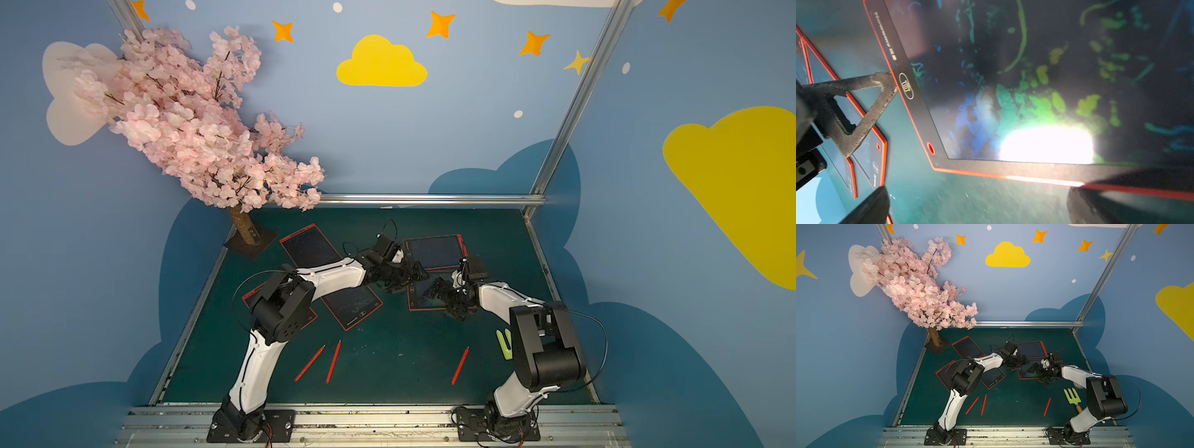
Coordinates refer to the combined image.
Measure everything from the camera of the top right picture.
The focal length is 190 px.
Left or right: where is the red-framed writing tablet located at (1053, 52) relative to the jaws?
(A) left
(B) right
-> B
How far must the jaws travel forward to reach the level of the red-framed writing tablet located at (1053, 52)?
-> 0.014 m.
